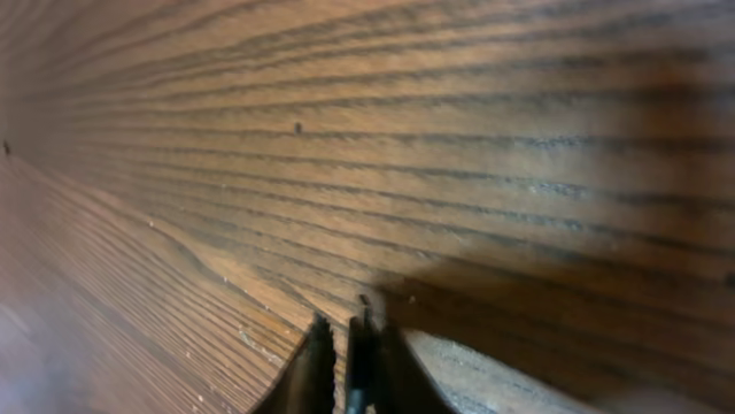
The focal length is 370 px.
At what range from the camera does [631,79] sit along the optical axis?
0.07m

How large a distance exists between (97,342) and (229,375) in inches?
5.50

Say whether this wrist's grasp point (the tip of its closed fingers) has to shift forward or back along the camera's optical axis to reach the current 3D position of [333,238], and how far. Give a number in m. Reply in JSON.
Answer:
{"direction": "forward", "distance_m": 0.021}

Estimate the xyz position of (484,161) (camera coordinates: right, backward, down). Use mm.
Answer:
(28, -87, -10)

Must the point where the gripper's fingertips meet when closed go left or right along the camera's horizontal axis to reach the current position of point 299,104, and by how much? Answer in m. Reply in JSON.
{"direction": "left", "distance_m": 0.020}

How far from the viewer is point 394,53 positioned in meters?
0.09

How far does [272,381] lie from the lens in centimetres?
14.6

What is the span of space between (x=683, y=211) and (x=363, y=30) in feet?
0.27

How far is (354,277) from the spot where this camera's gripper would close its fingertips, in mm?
23

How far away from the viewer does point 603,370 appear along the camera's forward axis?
81mm

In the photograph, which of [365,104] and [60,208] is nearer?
[365,104]

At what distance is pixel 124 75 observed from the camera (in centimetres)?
16.4

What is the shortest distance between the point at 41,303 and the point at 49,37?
20.5cm

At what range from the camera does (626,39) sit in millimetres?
69

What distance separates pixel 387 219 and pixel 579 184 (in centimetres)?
4.7

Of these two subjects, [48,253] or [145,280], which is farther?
[48,253]

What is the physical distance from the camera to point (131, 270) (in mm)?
194

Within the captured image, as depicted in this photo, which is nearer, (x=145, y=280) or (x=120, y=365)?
(x=145, y=280)

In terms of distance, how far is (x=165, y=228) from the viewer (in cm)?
16.8

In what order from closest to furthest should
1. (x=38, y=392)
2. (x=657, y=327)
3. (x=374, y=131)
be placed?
(x=657, y=327) < (x=374, y=131) < (x=38, y=392)

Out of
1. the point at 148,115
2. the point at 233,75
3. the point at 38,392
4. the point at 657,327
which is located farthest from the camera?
the point at 38,392

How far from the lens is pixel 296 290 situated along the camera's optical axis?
0.13 m

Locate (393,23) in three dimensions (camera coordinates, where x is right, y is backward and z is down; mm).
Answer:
(7, -93, -45)

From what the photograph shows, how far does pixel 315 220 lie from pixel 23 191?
0.27m

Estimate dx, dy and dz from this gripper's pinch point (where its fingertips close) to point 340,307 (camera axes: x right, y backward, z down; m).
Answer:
(-0.007, -0.024, -0.002)

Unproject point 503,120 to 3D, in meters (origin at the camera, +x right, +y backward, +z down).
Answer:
(0.031, -0.083, -0.019)

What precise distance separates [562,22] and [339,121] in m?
0.06
